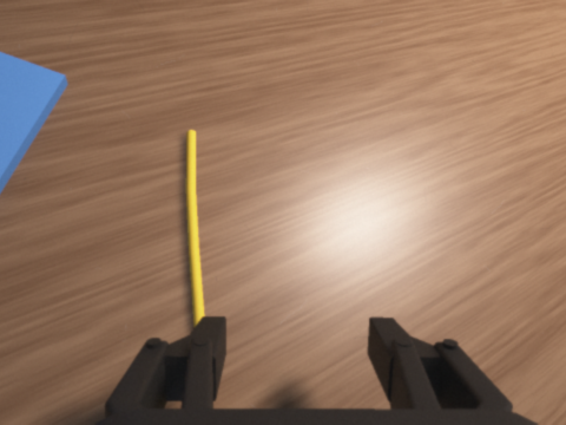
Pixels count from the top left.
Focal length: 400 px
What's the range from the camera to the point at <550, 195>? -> 26.9 cm.
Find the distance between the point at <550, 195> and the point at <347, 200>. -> 15.1 cm.
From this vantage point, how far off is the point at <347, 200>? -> 22.0 cm.
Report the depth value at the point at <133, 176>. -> 19.0 cm.
